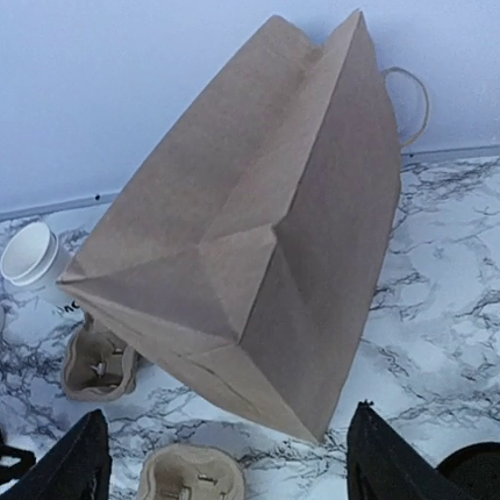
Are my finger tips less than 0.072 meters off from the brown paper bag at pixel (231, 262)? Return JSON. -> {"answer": false}
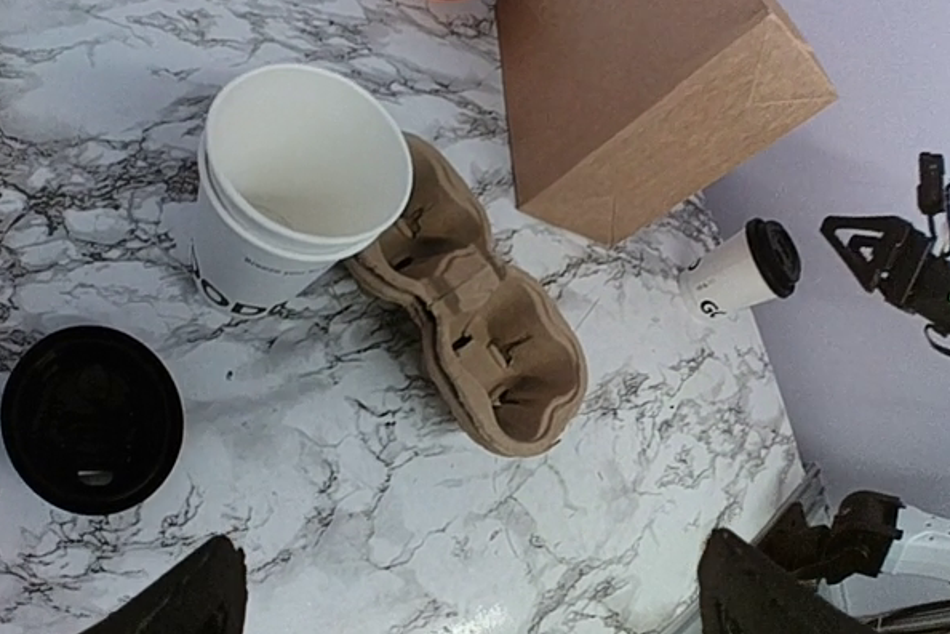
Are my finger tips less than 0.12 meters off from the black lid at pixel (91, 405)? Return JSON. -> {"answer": false}
